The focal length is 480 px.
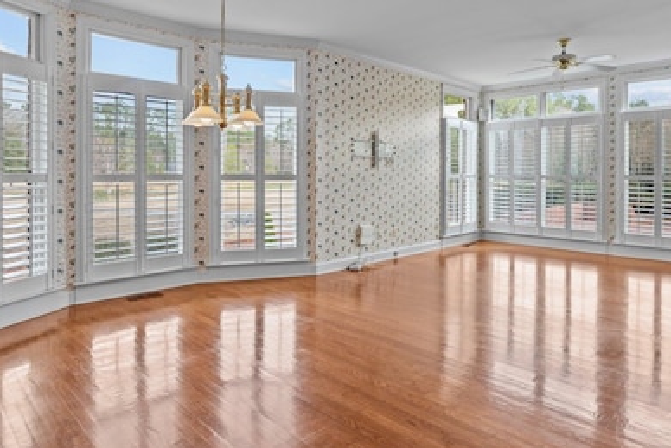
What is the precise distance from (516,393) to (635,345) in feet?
4.30

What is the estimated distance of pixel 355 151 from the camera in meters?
6.29

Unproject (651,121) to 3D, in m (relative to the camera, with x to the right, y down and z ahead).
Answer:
(4.49, -1.45, 6.32)

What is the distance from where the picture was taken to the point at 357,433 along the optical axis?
2447 millimetres

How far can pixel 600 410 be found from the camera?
2.52 metres

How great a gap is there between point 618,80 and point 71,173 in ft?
23.2

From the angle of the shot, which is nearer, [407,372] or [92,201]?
[407,372]

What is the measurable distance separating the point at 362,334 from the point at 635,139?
210 inches

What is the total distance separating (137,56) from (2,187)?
5.96 ft

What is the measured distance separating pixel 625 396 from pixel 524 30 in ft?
12.6

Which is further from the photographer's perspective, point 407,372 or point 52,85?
point 52,85

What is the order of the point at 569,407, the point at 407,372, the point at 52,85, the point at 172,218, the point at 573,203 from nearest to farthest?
the point at 569,407, the point at 407,372, the point at 52,85, the point at 172,218, the point at 573,203

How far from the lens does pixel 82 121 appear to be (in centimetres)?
476

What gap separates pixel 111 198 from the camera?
16.3 feet

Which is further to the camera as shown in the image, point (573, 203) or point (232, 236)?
point (573, 203)

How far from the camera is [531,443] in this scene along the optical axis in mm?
2264

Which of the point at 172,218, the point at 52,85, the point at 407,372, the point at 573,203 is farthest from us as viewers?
the point at 573,203

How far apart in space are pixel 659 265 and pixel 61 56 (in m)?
7.24

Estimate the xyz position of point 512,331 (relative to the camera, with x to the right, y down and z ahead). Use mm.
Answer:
(1401, 825, 3755)

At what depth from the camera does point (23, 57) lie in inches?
166

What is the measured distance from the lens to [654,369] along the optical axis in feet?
9.75

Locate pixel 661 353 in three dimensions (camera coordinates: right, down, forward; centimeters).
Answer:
(225, 88, 321)

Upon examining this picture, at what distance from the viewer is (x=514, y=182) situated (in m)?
8.04
